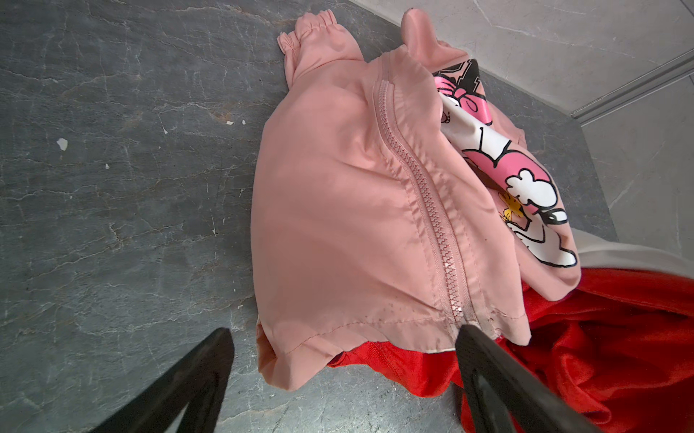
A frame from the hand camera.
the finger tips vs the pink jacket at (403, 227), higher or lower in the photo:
Lower
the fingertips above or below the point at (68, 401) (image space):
Above
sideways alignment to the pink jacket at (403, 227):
Right 4 centimetres
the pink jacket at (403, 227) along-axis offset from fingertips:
6 centimetres
